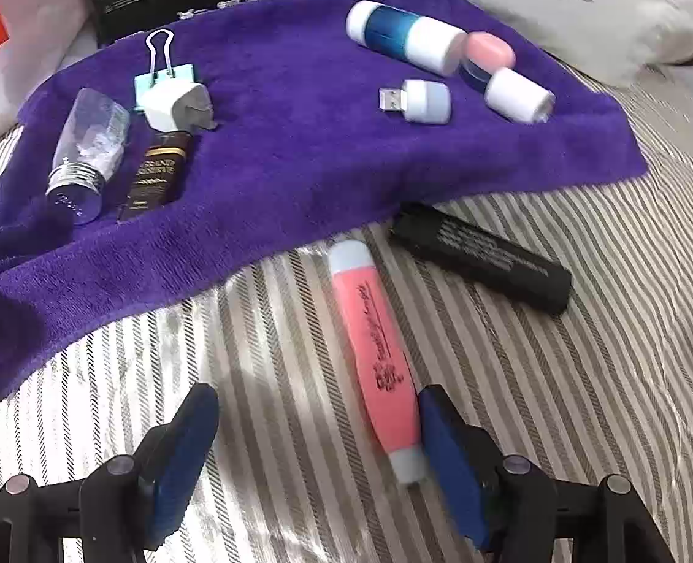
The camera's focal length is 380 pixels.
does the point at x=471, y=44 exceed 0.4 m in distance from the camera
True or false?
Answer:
False.
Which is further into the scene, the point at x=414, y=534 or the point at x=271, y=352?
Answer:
The point at x=271, y=352.
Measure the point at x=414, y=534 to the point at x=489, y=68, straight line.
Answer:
0.236 m.
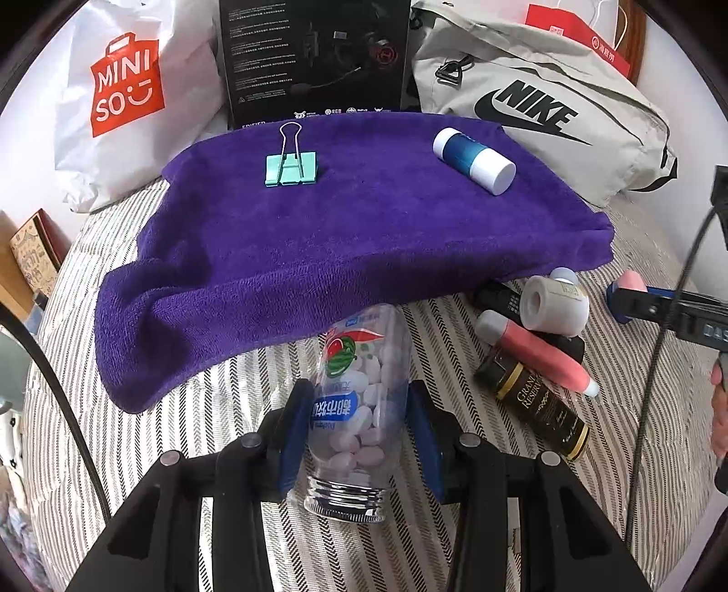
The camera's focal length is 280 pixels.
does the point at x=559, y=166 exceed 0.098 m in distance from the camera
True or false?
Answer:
True.
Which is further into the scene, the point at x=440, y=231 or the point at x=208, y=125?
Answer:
The point at x=208, y=125.
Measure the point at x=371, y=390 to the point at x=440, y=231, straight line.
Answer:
0.130 m.
